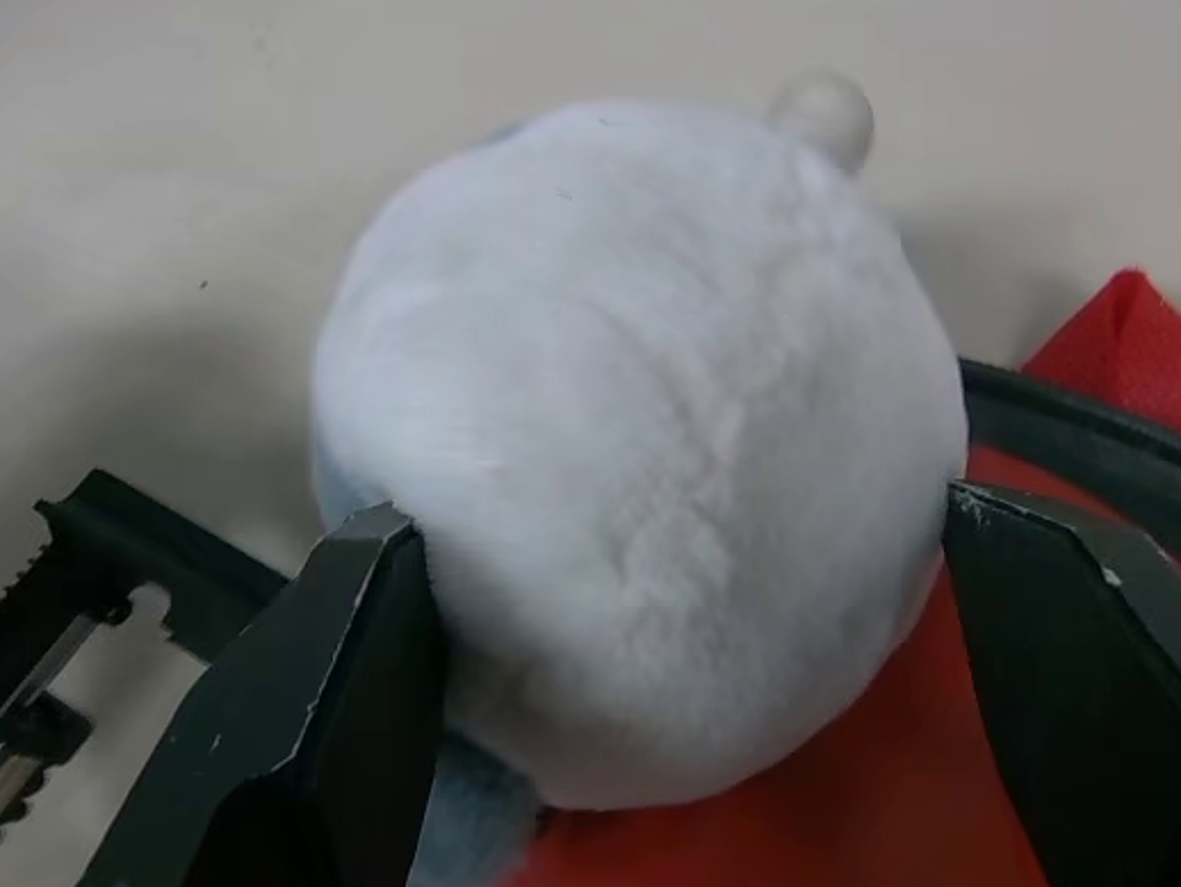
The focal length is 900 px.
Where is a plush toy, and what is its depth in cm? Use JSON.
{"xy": [637, 354], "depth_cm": 8.2}
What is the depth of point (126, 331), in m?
0.246
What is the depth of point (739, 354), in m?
0.083
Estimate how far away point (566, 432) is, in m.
0.079
